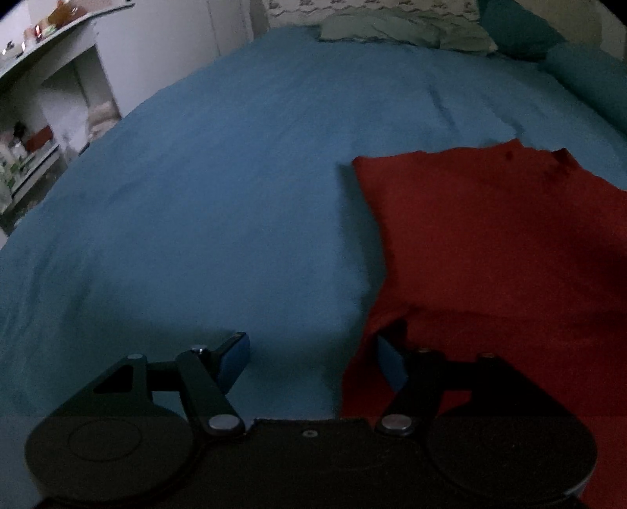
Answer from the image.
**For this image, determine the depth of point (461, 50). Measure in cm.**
Estimated at 65.1 centimeters.

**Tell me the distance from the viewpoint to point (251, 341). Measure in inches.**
I'd say 5.8 inches.

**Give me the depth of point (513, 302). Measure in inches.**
The camera is 5.5 inches from point (513, 302).

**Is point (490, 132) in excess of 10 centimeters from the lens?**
yes

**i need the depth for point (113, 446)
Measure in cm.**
I'd say 4.2 centimeters.

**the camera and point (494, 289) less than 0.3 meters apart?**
yes

